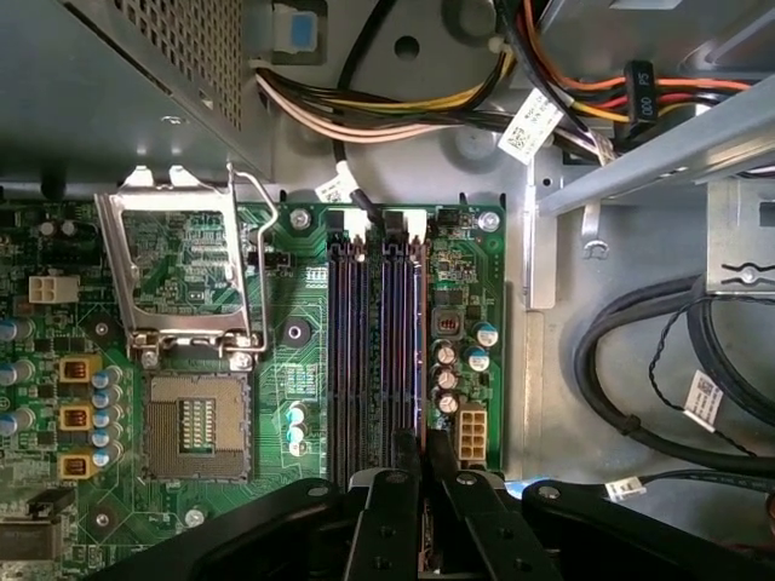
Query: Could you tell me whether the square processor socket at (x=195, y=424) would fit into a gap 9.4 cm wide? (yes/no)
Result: Yes
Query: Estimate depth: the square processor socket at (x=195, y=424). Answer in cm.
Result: 18.3 cm
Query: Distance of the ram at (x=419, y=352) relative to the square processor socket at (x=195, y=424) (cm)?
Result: 9.1 cm
